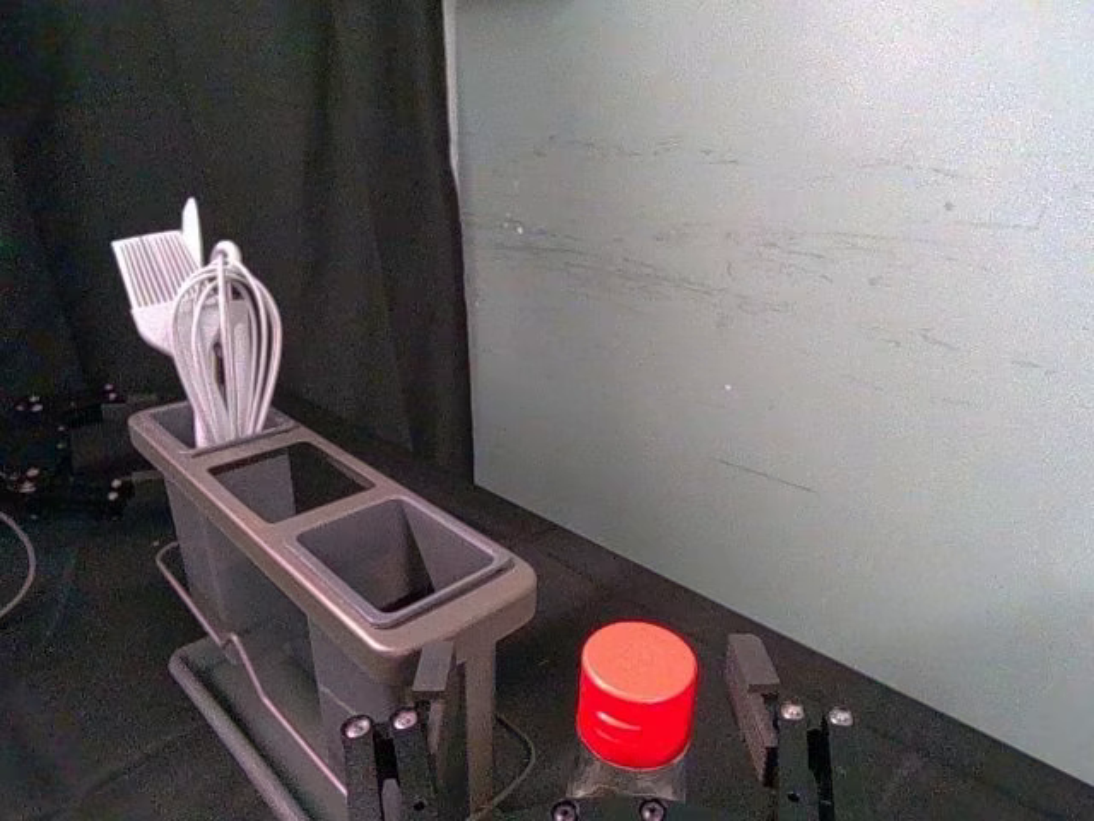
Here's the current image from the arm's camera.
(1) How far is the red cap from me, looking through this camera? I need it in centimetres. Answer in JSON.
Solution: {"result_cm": 16.6}
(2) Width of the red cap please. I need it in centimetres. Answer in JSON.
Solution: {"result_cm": 2.8}
